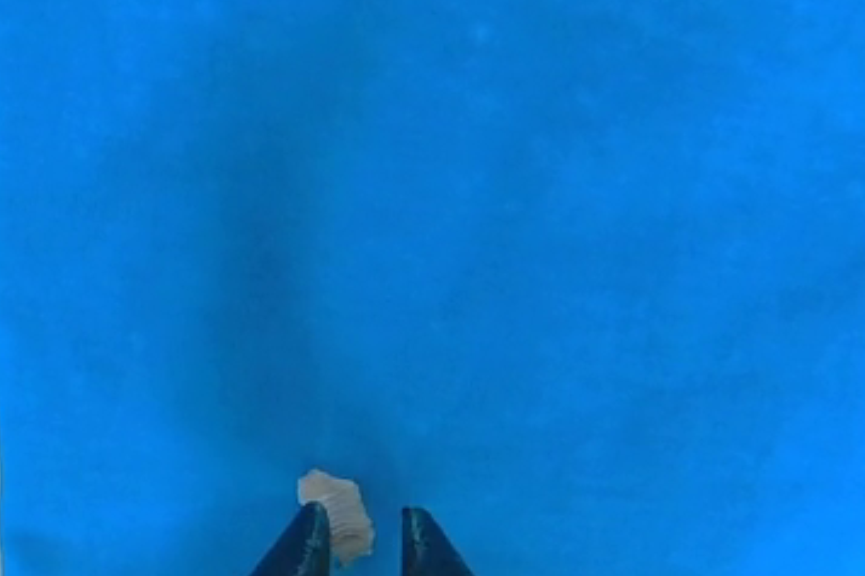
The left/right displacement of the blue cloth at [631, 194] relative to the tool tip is 1.6in to the right.
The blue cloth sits 5.5in from the camera.
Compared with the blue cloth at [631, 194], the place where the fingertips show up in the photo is lower.
